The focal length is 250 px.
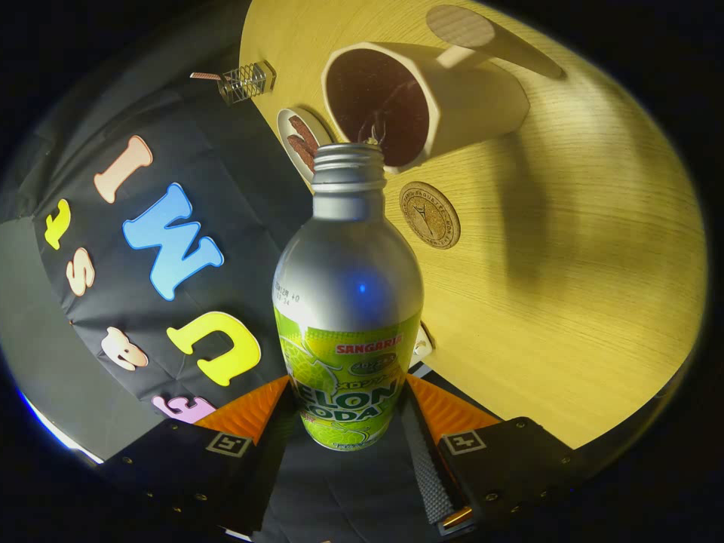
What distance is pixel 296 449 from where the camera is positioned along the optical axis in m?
0.714

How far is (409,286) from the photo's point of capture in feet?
0.283

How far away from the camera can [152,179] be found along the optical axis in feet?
1.614

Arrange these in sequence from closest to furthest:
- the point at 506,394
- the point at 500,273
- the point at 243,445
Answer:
1. the point at 243,445
2. the point at 500,273
3. the point at 506,394

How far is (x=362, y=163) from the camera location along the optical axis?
76 mm

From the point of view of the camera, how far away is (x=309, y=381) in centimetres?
9.4

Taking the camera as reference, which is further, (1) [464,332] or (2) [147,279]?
(2) [147,279]

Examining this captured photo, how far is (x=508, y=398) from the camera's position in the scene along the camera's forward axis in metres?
0.277

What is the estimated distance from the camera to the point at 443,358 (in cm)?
43.2

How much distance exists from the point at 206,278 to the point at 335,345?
71.0cm

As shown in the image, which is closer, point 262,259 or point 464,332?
point 464,332

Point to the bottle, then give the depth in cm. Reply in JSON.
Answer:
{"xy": [346, 302], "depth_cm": 7.7}

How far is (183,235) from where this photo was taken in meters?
0.583

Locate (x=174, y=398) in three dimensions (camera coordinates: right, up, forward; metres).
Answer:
(-0.741, -0.576, 0.637)

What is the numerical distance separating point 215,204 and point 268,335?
48.9 cm

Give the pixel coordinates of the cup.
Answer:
(420,98)

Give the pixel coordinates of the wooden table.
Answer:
(575, 302)

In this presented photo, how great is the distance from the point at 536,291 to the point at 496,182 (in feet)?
0.351

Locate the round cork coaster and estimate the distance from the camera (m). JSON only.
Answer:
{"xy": [430, 214], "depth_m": 0.242}

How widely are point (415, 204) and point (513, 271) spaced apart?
0.128 metres

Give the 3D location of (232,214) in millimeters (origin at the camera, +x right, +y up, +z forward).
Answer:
(-363, 190, 616)
